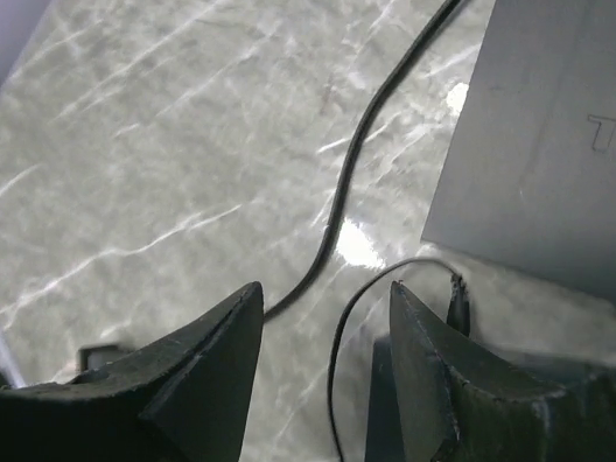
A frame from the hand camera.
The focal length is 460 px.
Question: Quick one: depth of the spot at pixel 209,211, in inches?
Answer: 9.5 inches

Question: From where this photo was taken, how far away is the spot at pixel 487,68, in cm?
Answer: 15.5 centimetres

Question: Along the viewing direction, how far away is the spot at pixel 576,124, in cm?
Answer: 14.0 centimetres

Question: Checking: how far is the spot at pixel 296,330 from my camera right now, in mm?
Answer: 214 millimetres

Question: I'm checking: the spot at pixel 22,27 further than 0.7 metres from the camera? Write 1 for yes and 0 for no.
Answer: 0

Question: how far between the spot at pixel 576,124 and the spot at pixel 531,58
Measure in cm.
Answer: 2.7 centimetres

